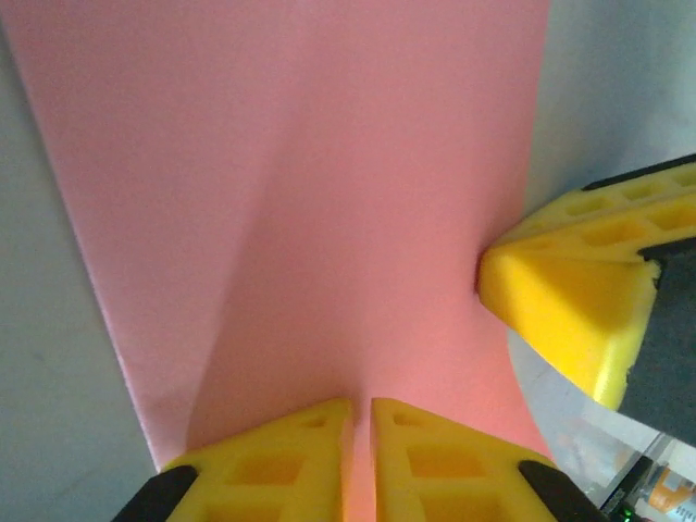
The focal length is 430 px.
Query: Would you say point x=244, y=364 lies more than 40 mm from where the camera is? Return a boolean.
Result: True
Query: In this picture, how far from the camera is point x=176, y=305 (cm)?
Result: 6.1 cm
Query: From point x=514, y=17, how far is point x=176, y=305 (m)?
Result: 0.085 m
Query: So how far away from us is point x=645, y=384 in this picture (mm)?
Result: 91 mm
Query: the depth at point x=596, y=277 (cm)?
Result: 8.6 cm
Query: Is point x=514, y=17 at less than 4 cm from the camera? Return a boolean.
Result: False
